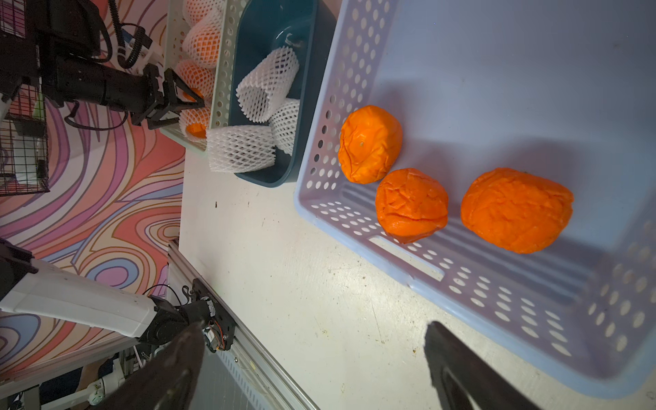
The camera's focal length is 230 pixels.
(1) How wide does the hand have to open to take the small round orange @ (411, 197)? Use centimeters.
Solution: 6.3 cm.
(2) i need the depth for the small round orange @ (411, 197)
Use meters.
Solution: 0.203 m.
